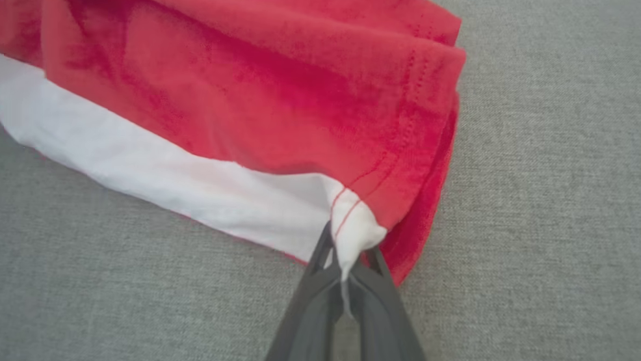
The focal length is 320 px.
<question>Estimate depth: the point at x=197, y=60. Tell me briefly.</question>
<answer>The distance between the lens and the point at x=197, y=60 is 160 millimeters.</answer>
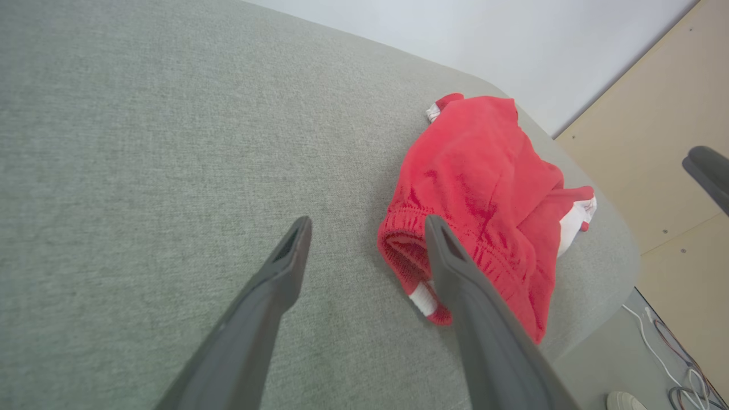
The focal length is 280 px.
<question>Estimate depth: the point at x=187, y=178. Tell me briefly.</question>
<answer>The distance between the lens and the point at x=187, y=178 is 150 millimeters.</answer>
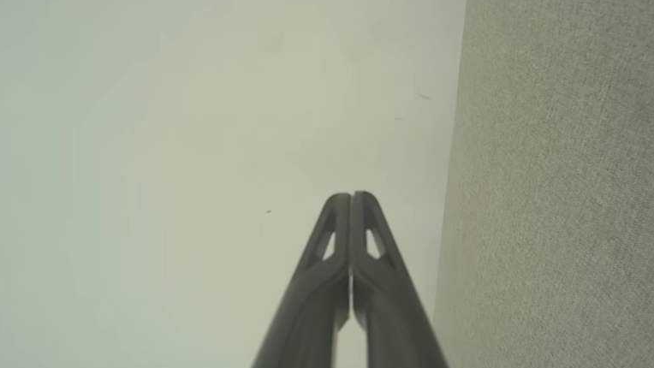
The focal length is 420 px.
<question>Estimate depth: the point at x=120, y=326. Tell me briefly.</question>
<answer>The distance between the lens and the point at x=120, y=326 is 733 millimeters.</answer>
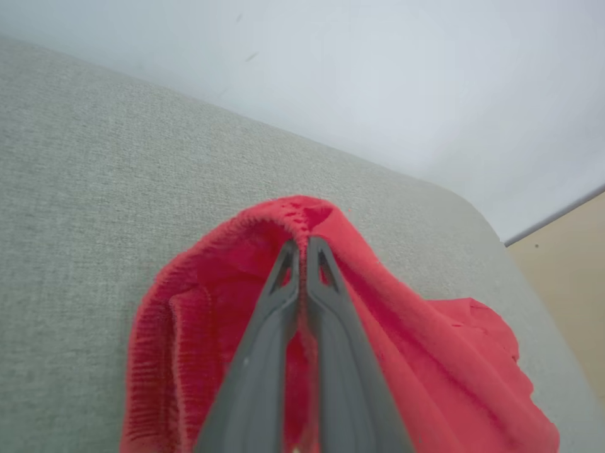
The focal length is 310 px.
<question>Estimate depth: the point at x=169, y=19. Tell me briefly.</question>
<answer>The distance between the lens and the point at x=169, y=19 is 349 millimeters.</answer>
